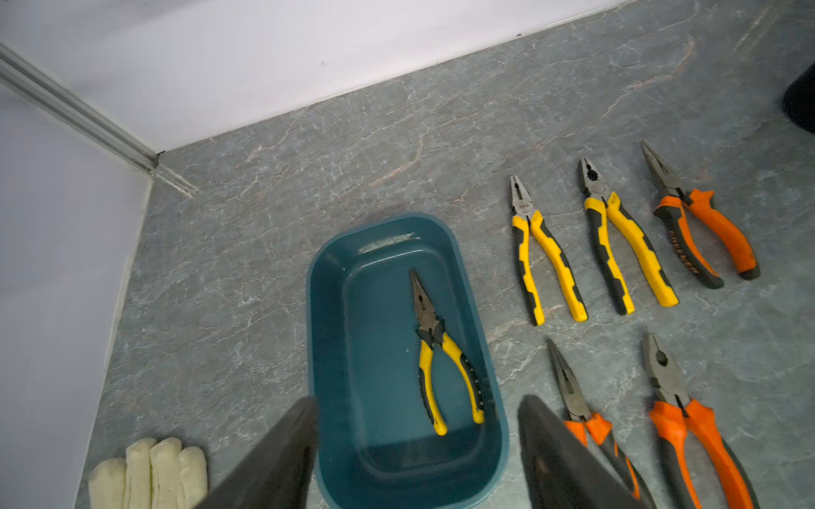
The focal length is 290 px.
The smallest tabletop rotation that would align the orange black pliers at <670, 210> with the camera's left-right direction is 79 deg.
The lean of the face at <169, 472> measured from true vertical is 81 deg.
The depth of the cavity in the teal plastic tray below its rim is 0.062 metres.
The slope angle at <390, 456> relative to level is 6 deg.
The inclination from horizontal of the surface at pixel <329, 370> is 84 deg.
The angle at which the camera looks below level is 65 deg.
